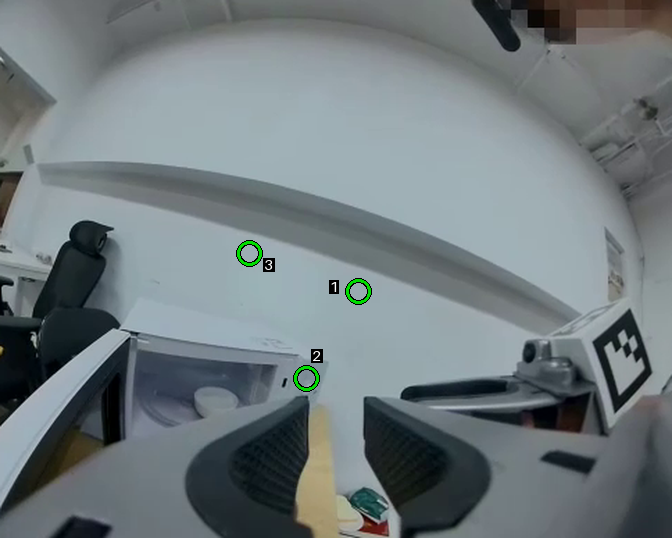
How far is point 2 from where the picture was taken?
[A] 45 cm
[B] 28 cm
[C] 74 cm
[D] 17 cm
[A] 45 cm
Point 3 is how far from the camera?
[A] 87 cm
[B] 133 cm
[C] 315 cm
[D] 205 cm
[A] 87 cm
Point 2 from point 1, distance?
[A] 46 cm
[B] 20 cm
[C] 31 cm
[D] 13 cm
[A] 46 cm
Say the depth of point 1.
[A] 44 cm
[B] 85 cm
[B] 85 cm
